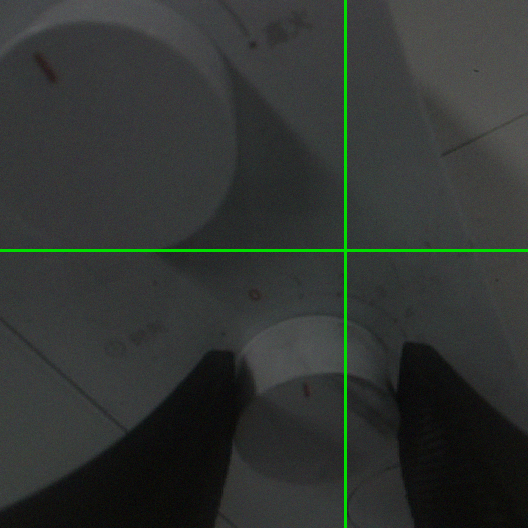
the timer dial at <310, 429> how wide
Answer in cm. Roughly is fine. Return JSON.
{"result_cm": 3}

